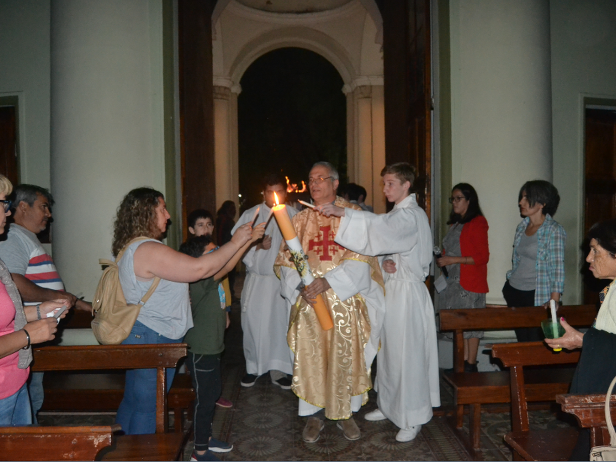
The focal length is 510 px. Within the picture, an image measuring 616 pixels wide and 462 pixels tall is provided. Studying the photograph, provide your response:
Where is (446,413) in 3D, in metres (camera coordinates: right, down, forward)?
(1.10, 1.45, 3.99)

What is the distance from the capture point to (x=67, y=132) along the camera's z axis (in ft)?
14.8

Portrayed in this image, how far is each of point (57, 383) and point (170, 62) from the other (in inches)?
118

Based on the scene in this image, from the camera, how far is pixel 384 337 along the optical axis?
366 centimetres

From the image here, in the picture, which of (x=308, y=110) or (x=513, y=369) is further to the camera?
(x=308, y=110)

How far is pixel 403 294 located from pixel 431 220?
5.90ft

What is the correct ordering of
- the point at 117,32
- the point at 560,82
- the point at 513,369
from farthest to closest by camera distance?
the point at 560,82
the point at 117,32
the point at 513,369

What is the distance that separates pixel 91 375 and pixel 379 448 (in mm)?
2476

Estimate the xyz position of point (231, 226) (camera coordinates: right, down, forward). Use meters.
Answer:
(-1.31, -0.07, 8.81)

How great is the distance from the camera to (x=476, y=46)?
468 centimetres

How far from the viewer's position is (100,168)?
451cm

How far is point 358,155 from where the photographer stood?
11.9m

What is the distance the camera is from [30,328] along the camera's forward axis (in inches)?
80.9

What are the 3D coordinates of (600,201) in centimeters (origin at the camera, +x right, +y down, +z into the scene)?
(338, -34, 576)

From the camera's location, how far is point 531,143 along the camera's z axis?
15.2 feet

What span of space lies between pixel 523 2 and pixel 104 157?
13.2 ft

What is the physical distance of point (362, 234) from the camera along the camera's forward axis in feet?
10.8

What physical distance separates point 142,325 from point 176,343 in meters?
0.25

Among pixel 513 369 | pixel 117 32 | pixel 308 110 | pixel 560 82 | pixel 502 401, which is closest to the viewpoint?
pixel 513 369

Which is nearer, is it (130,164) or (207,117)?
(130,164)

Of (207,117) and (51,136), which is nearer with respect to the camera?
(51,136)

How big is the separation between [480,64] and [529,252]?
1861 mm

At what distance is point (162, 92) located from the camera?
4.69 meters
